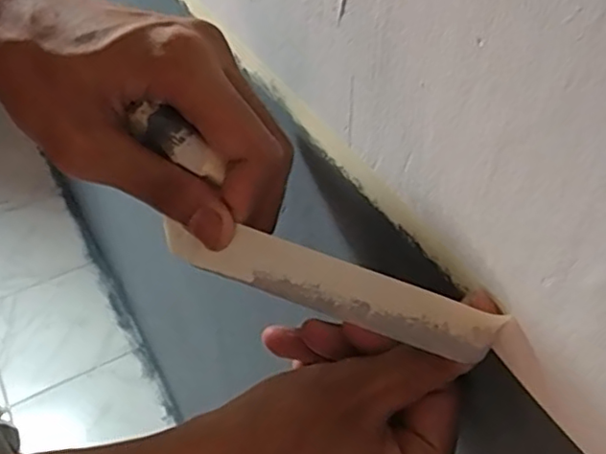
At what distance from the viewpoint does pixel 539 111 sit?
0.165 meters

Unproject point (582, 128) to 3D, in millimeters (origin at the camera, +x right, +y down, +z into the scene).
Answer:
(70, -25, 154)

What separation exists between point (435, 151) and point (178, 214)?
100 millimetres

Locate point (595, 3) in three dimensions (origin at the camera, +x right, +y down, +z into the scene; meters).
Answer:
(0.066, -0.050, 0.139)

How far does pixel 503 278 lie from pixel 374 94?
0.084 m

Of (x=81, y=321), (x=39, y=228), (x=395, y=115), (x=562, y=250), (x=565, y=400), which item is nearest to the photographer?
(x=562, y=250)

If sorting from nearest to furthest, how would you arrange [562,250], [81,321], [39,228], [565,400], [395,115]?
[562,250] → [565,400] → [395,115] → [81,321] → [39,228]

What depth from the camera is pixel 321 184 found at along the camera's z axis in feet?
0.969

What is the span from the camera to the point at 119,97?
227 millimetres

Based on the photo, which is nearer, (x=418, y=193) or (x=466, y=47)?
(x=466, y=47)

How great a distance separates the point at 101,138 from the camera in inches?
9.01

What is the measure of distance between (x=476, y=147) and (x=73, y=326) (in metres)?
1.402

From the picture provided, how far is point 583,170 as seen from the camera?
0.523 feet

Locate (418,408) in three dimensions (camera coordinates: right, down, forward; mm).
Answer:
(43, 68, 231)

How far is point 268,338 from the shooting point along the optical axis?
26.2 centimetres

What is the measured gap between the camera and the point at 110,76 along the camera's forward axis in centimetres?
22.4

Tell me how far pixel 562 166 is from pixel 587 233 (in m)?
0.019

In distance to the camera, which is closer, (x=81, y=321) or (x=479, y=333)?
(x=479, y=333)

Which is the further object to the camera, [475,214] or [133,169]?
[133,169]

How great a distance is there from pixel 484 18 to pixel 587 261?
0.240 ft

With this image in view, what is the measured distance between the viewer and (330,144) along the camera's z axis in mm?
275

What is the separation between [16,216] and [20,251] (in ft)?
0.462

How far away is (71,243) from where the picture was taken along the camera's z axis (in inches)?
64.42
